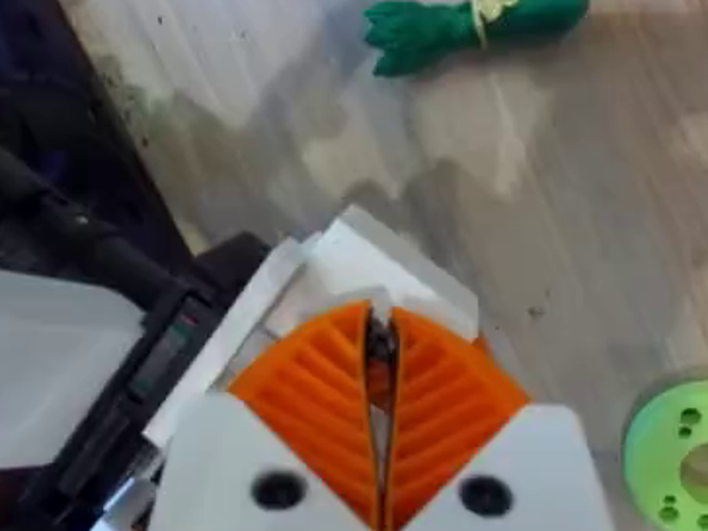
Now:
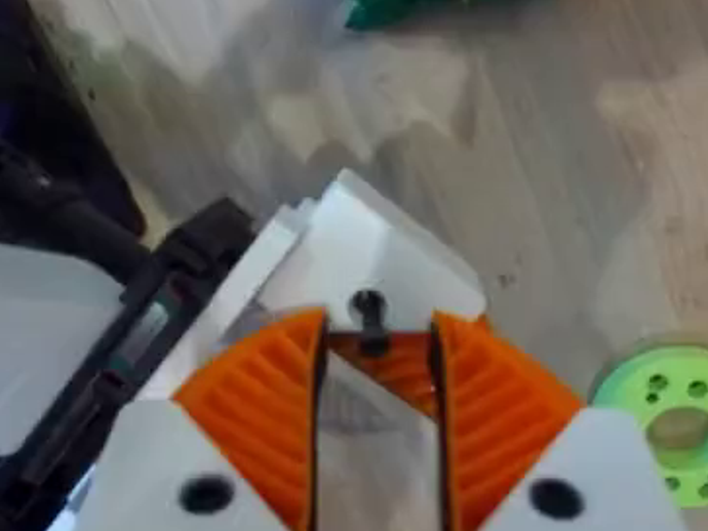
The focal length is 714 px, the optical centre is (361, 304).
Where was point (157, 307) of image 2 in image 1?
[172, 331]
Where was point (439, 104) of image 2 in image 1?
[463, 144]
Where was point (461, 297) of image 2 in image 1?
[450, 315]
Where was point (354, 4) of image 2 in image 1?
[379, 54]
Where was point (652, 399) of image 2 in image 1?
[685, 433]
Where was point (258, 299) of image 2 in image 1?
[264, 324]
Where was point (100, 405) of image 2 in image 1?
[128, 420]
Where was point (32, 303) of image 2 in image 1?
[56, 326]
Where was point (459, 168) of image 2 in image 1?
[485, 205]
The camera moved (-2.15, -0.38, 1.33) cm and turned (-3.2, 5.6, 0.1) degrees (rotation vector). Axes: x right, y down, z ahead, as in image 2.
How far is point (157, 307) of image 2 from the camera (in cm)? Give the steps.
In image 1: (172, 331)
Lens distortion: small
Without the rotation = (172, 331) rotated by (3.2, -5.6, -0.1) degrees = (95, 292)
Disparity in x = 95 − 157 = -62 px
Pixels from centre = 95 − 361 = -266 px
Depth = (focal length × move right − pixels from centre × move ahead) / disparity = (714 × (-2.15) − (-266) × 1.33) / (-62) = (-1535.1 − (-353.78)) / (-62) = -1181.32 / (-62) = 19.1 cm
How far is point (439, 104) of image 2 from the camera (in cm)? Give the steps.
In image 1: (463, 144)
Lens distortion: small
Without the rotation = (463, 144) rotated by (3.2, -5.6, -0.1) degrees = (393, 103)
Disparity in x = 393 − 439 = -46 px
Pixels from centre = 393 − 361 = 32 px
Depth = (focal length × move right − pixels from centre × move ahead) / disparity = (714 × (-2.15) − 32 × 1.33) / (-46) = (-1535.1 − 42.56) / (-46) = -1577.66 / (-46) = 34.3 cm
